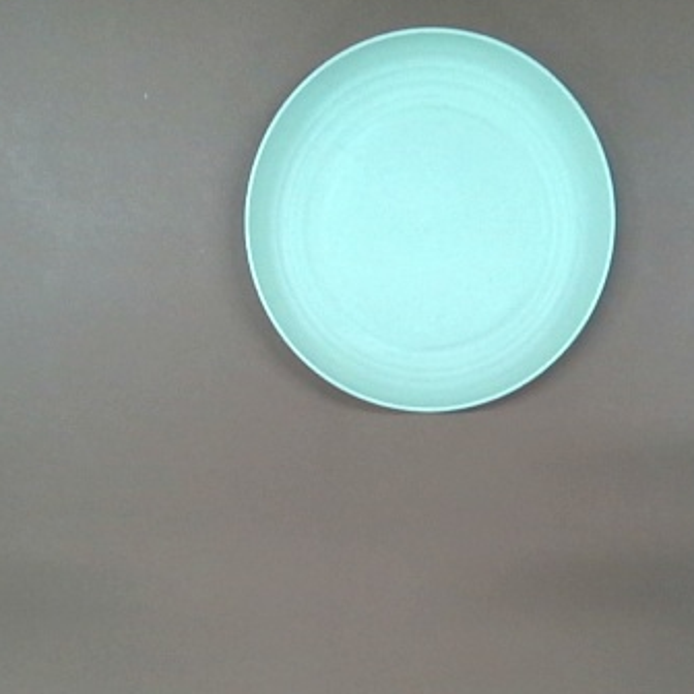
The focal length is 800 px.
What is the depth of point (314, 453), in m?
0.544
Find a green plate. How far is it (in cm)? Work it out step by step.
Location: (432, 217)
Edges: (430, 27), (430, 412)
Span in the image = 412 - 27 = 385 px
True span ≈ 22.8 cm
Distance = focal length × true span / span in the image = 800 × 22.8 / 385 = 47.4 cm
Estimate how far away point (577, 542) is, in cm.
55.4
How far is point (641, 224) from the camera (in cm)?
50.7
